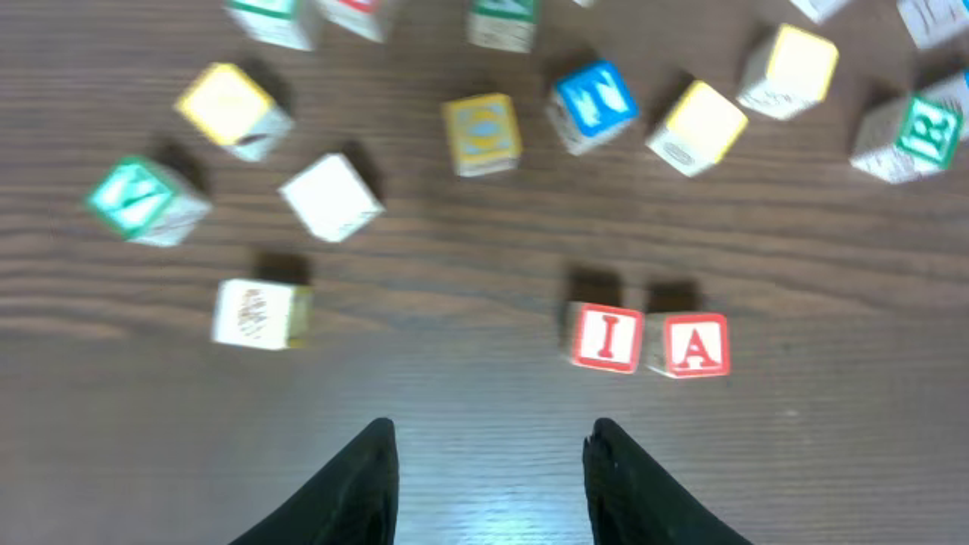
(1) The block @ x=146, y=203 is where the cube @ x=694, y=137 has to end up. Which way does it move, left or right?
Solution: Left
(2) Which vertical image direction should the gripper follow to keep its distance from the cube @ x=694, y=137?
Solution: Down
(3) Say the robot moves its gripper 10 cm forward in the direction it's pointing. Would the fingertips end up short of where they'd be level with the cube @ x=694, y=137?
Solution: Yes
